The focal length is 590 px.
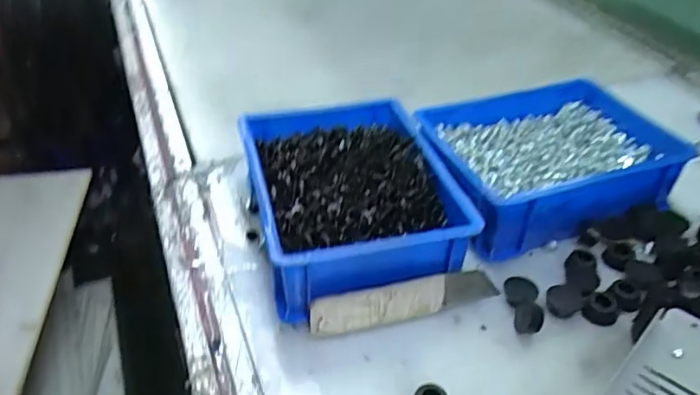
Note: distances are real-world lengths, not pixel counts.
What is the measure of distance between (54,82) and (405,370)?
814 mm

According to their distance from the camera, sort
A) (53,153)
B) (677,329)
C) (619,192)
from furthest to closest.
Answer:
(53,153)
(619,192)
(677,329)

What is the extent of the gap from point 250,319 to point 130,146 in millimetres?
640

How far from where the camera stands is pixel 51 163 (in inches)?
41.13

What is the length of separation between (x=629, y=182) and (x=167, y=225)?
14.60 inches

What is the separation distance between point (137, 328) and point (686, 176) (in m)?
1.275

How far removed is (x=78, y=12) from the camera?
0.964 m

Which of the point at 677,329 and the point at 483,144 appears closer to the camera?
the point at 677,329

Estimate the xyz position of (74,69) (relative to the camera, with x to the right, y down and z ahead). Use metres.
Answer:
(-0.428, -0.198, 0.924)

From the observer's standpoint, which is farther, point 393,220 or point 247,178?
point 247,178

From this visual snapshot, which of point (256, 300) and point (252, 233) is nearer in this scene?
point (256, 300)

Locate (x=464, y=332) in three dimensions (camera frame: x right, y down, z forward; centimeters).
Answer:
(7.9, 9.3, 40.6)

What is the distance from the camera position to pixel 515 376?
14.88 inches

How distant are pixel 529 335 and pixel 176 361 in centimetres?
125.3

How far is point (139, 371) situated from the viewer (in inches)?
58.84

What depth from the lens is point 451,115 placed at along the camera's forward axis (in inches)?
20.97

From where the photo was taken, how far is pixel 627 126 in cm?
53.2

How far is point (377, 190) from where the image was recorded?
425mm

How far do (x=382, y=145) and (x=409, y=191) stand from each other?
0.052 metres

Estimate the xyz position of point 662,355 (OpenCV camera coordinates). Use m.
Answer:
(0.178, 0.090, 0.335)

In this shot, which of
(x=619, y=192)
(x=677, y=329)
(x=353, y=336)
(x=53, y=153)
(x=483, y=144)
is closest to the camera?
(x=677, y=329)

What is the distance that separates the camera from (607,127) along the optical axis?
1.766 ft

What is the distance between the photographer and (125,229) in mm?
1183
